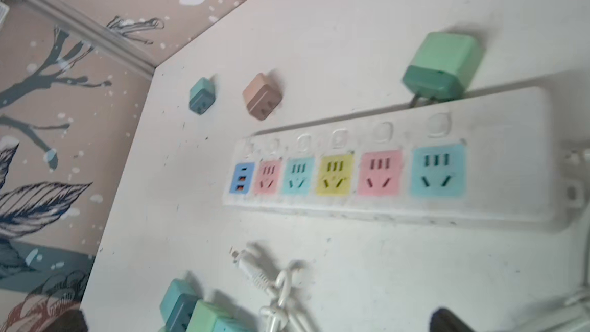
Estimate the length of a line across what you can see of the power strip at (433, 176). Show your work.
Physical size ≈ 25.0 cm
Opposite edges: (248, 208), (559, 155)
Size in pixels = √((559 - 248)² + (208 - 155)²) = 315 px
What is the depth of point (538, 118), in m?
0.199
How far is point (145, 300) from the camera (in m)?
0.493
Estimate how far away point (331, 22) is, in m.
0.425
